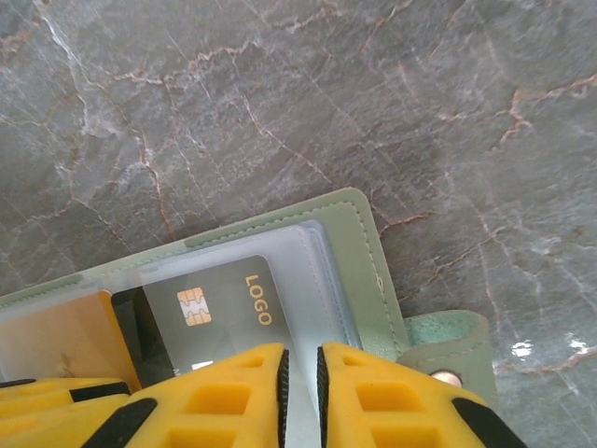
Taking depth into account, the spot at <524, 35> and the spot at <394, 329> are 8.3 cm apart.
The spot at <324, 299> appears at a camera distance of 10.2 cm.
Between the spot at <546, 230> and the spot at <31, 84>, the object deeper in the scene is the spot at <31, 84>.
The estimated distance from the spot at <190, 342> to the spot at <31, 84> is 10.2 cm.
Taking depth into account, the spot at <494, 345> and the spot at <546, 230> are 3.5 cm apart.
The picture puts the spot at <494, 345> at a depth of 10.4 cm.
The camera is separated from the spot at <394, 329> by 10.2 cm.
